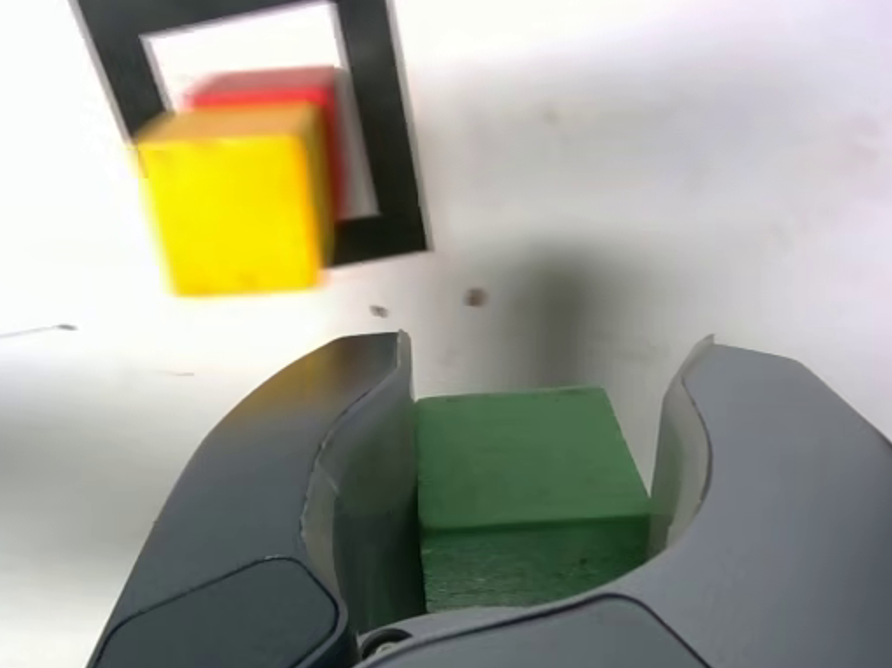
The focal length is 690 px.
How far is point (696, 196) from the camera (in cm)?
25.2
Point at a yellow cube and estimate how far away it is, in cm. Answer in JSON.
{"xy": [236, 175], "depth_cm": 16.5}
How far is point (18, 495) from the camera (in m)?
0.32
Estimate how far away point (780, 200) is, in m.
0.25
